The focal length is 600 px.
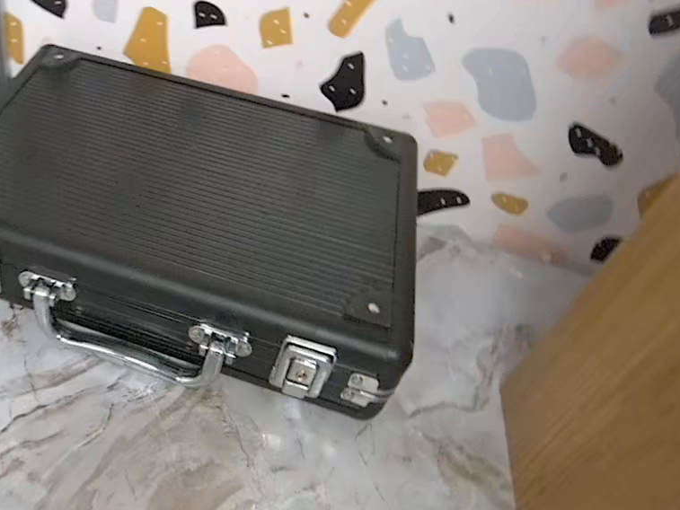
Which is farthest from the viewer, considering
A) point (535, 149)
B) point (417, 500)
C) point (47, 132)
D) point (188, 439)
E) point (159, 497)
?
point (535, 149)

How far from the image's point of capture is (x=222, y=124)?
43.1cm

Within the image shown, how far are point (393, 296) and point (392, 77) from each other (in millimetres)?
180

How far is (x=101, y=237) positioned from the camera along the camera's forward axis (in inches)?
12.79

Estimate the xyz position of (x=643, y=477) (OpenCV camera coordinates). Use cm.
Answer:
(11.2, 8.3, 29.0)

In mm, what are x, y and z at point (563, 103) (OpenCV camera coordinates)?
(137, -93, 481)

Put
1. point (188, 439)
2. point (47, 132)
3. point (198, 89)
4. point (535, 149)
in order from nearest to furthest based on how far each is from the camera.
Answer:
point (188, 439)
point (47, 132)
point (198, 89)
point (535, 149)

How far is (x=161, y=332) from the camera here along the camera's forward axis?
333 mm

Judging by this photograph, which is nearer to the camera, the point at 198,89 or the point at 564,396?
the point at 564,396

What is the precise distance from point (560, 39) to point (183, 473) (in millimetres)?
347

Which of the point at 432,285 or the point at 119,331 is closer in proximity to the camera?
the point at 119,331

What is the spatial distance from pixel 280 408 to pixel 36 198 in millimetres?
188

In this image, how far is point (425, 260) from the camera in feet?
1.620

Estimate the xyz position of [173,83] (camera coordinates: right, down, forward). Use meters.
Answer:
(-0.125, -0.123, 0.452)

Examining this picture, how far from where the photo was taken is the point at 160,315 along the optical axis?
326 millimetres

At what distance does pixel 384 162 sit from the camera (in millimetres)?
448

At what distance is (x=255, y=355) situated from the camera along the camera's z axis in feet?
1.109

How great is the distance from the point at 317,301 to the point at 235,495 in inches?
4.18

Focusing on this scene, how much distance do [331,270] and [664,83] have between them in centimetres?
25.0

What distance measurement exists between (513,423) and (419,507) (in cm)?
7.9

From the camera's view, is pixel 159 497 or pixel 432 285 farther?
pixel 432 285

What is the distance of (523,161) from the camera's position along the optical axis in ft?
1.667

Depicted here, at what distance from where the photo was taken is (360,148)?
453 mm
